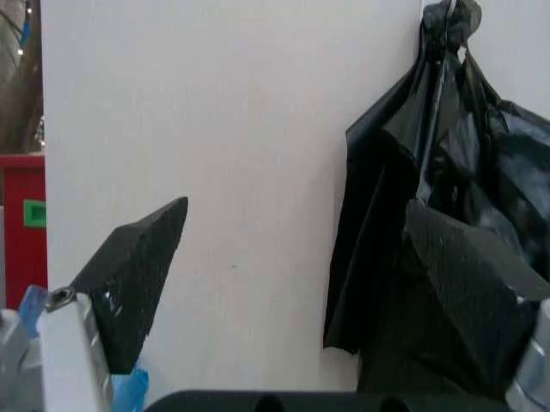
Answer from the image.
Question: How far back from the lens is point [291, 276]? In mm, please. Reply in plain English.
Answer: Measured from the camera, point [291, 276] is 485 millimeters away.

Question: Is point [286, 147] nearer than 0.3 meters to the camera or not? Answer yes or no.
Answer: no

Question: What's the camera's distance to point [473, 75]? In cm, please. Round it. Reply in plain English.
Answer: Point [473, 75] sits 41 centimeters from the camera.

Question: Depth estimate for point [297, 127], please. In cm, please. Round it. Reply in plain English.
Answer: The depth of point [297, 127] is 46 centimeters.

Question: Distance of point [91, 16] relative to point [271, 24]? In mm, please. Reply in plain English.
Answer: A string stretched from point [271, 24] to point [91, 16] would measure 277 millimeters.

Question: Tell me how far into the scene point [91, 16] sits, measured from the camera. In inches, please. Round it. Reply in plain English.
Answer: The camera is separated from point [91, 16] by 17 inches.

